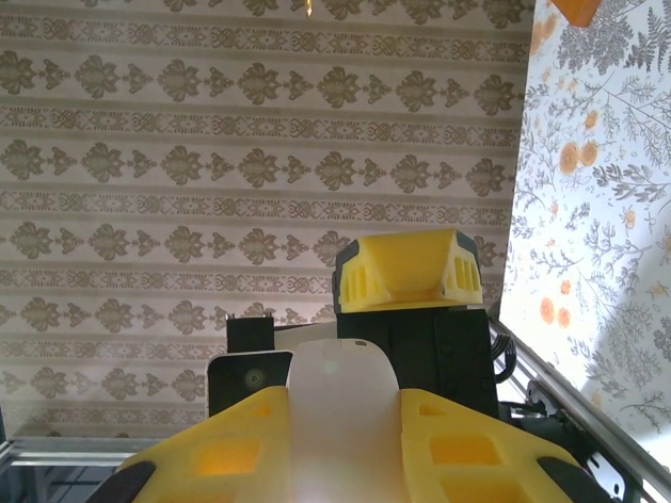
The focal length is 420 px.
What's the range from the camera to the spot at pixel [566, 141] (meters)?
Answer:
0.527
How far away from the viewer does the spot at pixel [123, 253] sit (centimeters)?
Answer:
76.7
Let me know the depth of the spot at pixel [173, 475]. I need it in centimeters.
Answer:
6.2
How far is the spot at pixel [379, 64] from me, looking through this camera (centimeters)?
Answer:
71.0
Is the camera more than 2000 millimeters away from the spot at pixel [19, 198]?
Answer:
no
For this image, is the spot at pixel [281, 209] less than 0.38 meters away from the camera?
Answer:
no
